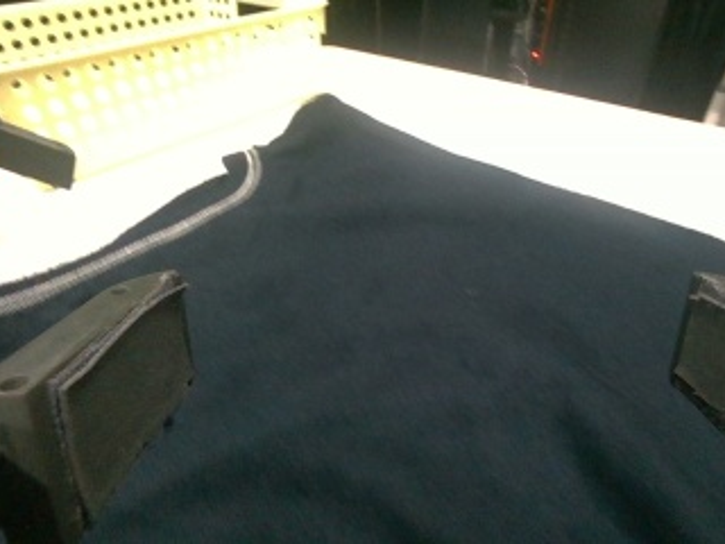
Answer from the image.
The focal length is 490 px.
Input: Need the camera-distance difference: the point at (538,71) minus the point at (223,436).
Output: ~159.4 cm.
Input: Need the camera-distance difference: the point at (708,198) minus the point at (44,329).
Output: ~9.5 cm.
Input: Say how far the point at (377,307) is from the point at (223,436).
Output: ~8.5 cm.
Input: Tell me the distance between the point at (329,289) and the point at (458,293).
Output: ~6.1 cm.
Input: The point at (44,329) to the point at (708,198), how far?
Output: ~38.8 cm.
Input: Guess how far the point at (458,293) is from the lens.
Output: ~23.0 cm.
